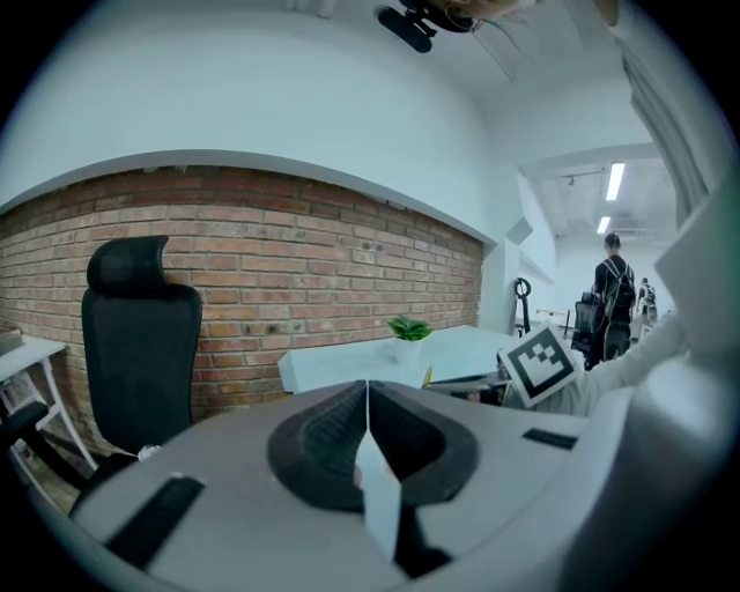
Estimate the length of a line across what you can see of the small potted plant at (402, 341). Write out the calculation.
Actual size ≈ 14.2 cm
Endpoints: (395, 356), (413, 320)
Size in pixels = √((413 - 395)² + (356 - 320)²) = 40 px
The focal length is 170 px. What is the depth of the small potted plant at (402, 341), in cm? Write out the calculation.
Distance from the camera = focal length × actual size / size in pixels = 170 × 14.2 / 40 = 60.4 cm
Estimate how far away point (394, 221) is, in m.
0.834
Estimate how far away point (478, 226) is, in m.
1.017
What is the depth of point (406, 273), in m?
0.896
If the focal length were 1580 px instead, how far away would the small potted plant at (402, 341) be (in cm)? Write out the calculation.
Distance from the camera = focal length × actual size / size in pixels = 1580 × 14.2 / 40 = 560.9 cm
